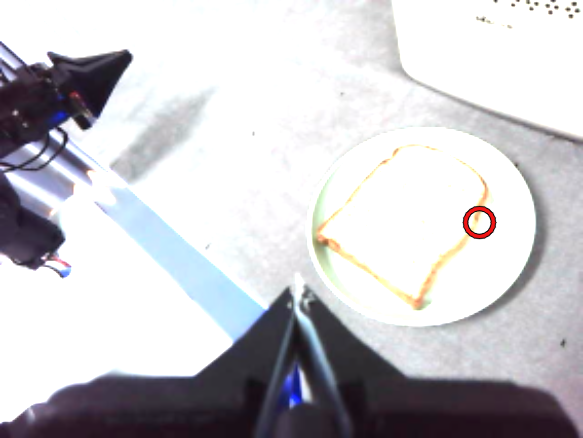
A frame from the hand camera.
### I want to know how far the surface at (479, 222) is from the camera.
The surface at (479, 222) is at a depth of 37.5cm.

